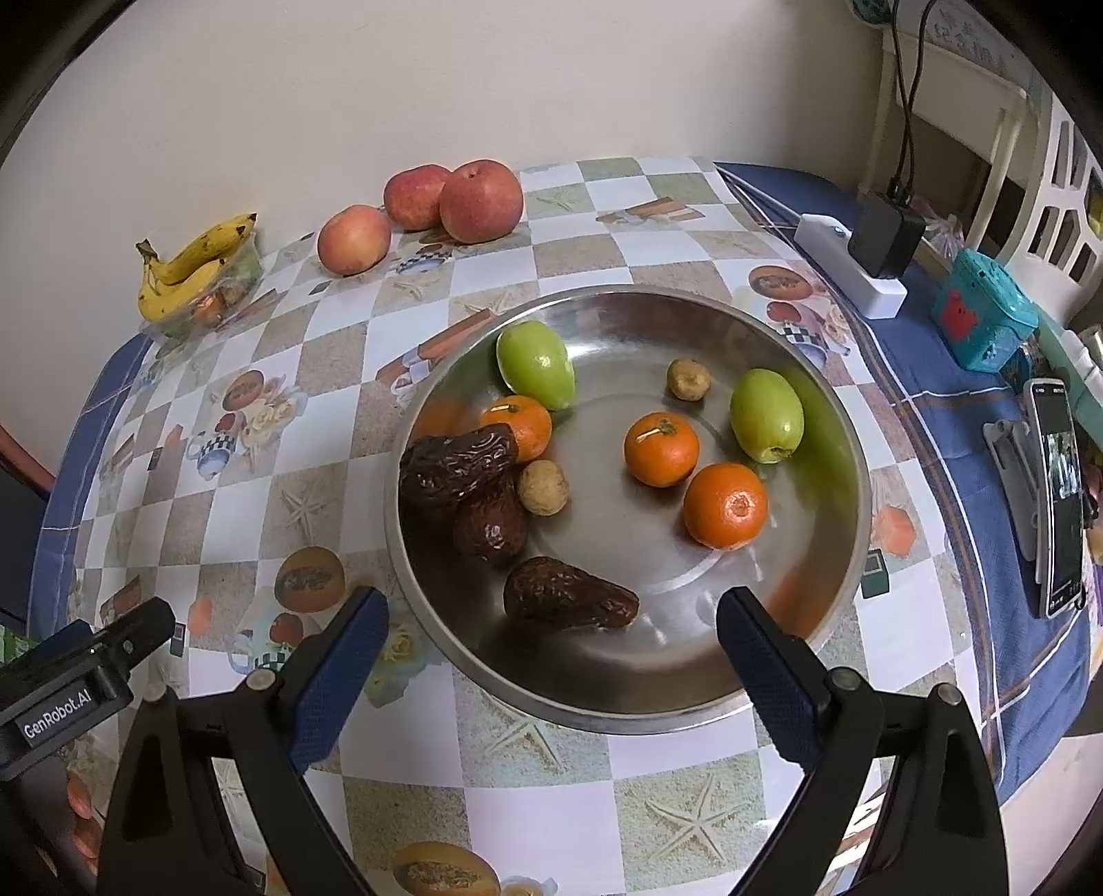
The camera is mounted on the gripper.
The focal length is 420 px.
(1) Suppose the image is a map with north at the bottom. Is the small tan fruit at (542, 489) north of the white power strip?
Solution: Yes
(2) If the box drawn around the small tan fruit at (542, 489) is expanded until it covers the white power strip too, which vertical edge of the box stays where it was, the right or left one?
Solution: Left
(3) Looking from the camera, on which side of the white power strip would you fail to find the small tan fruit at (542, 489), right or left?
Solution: Right
